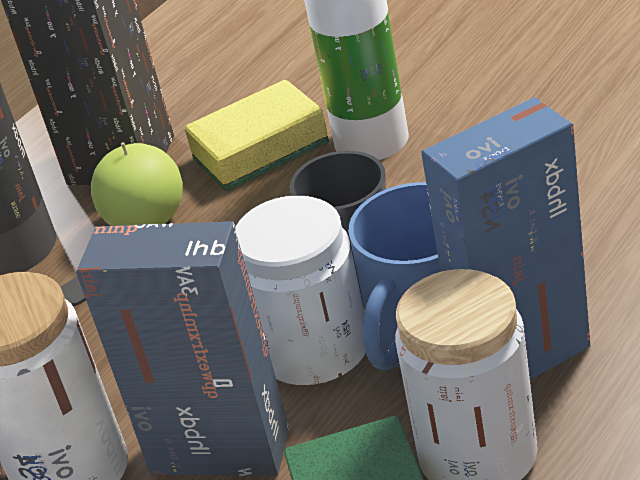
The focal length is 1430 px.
**Tell me the distance from the viewpoint to the sponge seen at [256, 134]. (in centimetres) Roughly is fine.**
112 centimeters.

**Tell me the distance from the viewpoint to the box seen at [517, 221]. (in centimetres) Roughly is fine.**
83 centimeters.

**Tell me the distance from the viewpoint to the spot at [480, 107]. (in centimetres) Roughly is fine.**
115 centimeters.

**Tell me the distance from the viewpoint to the jar seen at [466, 377]. (in centimetres) Roughly is fine.**
78 centimeters.

**Tell me the distance from the viewpoint to the spot at [517, 143]. (in centimetres) Roughly is fine.**
81 centimeters.

**Tell me the distance from the viewpoint to the spot at [390, 408]. (in centimetres) Roughly is fine.**
91 centimeters.

